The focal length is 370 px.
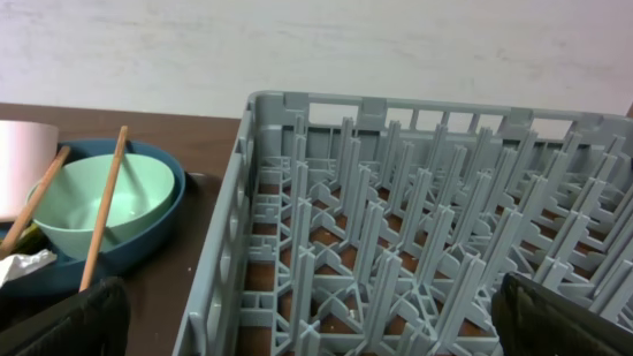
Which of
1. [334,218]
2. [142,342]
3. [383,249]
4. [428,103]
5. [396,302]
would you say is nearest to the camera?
[142,342]

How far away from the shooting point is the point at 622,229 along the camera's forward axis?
391 millimetres

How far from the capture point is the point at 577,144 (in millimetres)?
464

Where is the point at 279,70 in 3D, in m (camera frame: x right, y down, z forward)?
(-0.058, -0.166, 0.574)

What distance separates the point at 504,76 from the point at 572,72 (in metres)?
0.108

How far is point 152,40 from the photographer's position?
1.778 feet

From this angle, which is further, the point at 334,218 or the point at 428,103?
the point at 428,103

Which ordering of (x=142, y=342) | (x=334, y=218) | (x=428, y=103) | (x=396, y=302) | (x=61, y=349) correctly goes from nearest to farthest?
(x=61, y=349) < (x=142, y=342) < (x=396, y=302) < (x=334, y=218) < (x=428, y=103)

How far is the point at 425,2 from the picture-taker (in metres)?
0.535

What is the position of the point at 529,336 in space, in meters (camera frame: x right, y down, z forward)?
(0.047, 0.035, 0.084)

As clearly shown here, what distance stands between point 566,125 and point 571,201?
0.140 metres

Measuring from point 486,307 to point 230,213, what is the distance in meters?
0.215

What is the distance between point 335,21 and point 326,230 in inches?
12.83

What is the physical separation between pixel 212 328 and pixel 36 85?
586 mm

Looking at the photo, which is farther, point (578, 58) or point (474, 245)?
point (578, 58)

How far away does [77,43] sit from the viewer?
53.8 cm

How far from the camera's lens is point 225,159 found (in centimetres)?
49.0

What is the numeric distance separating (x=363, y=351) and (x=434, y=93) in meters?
0.455

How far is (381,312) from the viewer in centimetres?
25.7

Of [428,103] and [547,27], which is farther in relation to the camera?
[547,27]

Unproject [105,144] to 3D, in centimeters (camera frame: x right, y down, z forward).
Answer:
(-22.4, -3.5, 38.7)

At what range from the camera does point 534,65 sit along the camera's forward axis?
58.7cm

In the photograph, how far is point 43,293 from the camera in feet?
0.865
